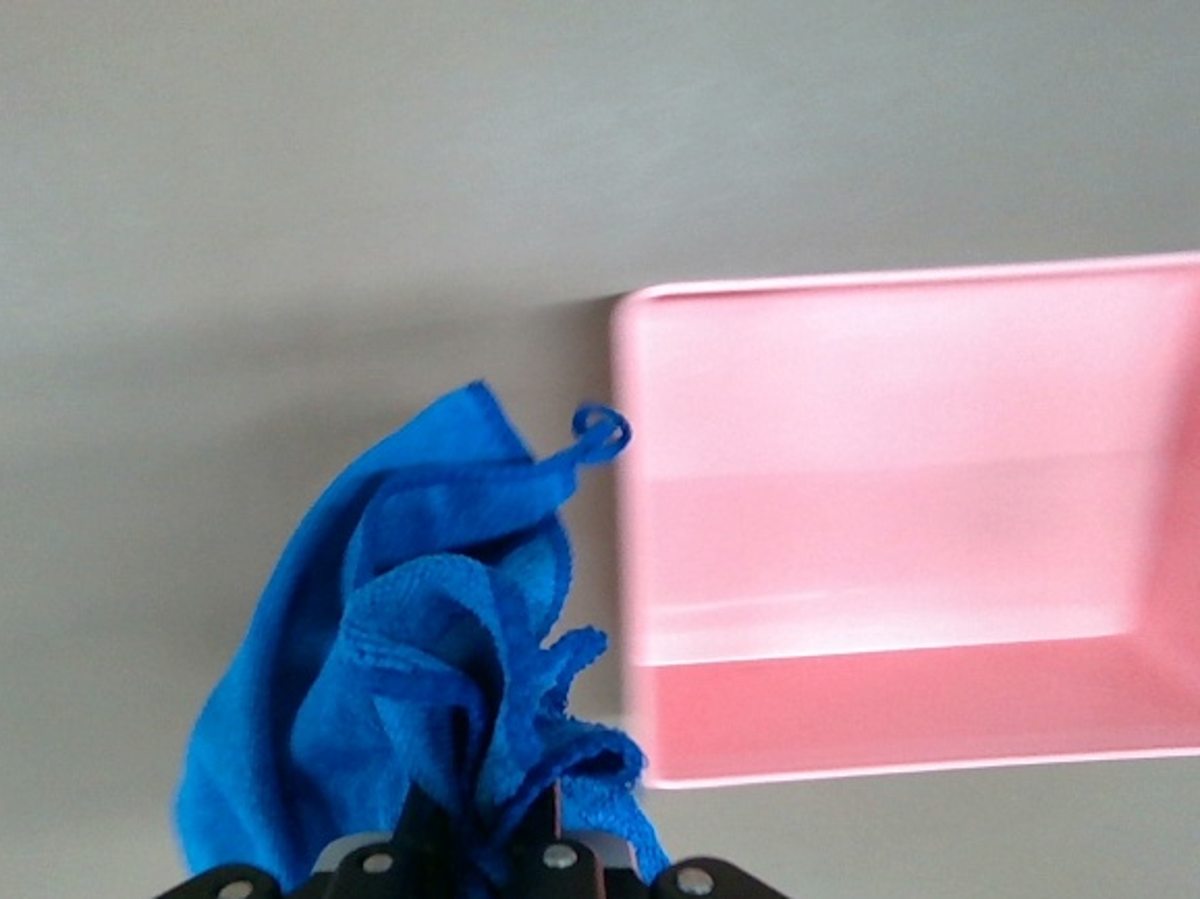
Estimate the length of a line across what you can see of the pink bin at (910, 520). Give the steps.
Real size ≈ 24.4 cm
Edges: (898, 275), (928, 768)
Size in the image = √((928 - 898)² + (768 - 275)²) = 494 px
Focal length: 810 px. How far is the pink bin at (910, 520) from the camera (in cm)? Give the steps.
Distance from the camera = focal length · real size / size in the image = 810 · 24.4 / 494 = 40.0 cm
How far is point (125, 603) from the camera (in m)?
0.446
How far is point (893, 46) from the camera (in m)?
0.364
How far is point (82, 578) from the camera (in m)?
0.441
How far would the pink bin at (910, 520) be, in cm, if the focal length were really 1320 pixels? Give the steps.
Distance from the camera = focal length · real size / size in the image = 1320 · 24.4 / 494 = 65.2 cm
